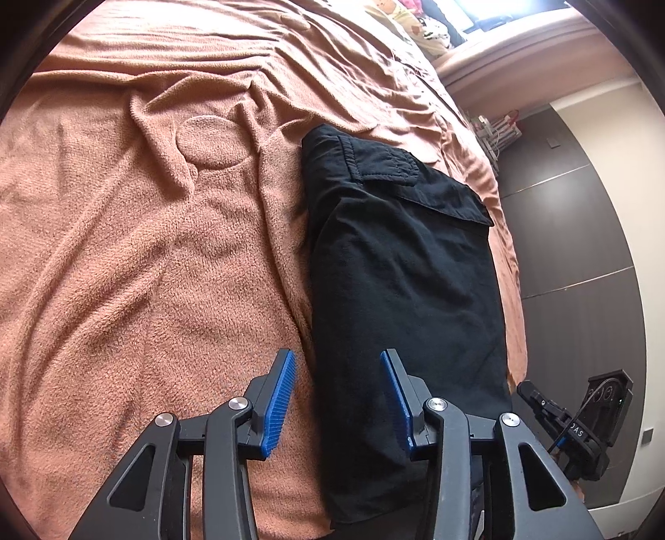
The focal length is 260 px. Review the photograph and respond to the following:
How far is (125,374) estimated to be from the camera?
78mm

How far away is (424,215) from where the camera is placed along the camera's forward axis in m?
0.162

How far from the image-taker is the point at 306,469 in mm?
121

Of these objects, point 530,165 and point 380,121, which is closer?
point 380,121

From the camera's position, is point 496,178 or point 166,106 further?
point 496,178

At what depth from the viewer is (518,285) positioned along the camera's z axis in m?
0.642

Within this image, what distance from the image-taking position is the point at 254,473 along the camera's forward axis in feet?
0.333

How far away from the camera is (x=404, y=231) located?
15.1 centimetres

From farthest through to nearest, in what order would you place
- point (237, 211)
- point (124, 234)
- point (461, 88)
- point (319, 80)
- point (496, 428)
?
point (461, 88) → point (319, 80) → point (237, 211) → point (124, 234) → point (496, 428)

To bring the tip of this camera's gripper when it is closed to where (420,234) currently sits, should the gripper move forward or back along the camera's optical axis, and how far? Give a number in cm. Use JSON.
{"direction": "forward", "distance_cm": 2.3}

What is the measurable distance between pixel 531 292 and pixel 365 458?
154.9 centimetres

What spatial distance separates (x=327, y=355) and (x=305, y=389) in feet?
0.085

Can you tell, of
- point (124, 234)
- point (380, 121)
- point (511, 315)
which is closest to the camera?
point (124, 234)

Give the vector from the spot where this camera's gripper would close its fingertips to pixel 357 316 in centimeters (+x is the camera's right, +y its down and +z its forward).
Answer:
(1.3, -2.1, -0.2)

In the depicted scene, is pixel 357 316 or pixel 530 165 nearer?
pixel 357 316

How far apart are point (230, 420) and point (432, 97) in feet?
2.648

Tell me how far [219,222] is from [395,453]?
0.510 ft

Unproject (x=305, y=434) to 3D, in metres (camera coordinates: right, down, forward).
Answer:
(-0.016, 0.083, 0.128)

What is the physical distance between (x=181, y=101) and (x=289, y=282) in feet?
0.506

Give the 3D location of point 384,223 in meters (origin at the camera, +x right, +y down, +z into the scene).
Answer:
(0.031, -0.039, 0.150)

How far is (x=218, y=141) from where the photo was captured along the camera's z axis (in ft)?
0.447

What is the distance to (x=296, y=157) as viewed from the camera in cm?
17.8

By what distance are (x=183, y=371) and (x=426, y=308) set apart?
0.447ft

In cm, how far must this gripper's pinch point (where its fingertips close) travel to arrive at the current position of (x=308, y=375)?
2.2

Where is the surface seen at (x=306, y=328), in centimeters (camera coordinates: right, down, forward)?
(-1.5, 2.3, 14.5)

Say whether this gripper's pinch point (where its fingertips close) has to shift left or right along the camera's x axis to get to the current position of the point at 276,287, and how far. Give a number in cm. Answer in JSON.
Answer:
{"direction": "left", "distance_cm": 3.2}

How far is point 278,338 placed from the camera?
135mm
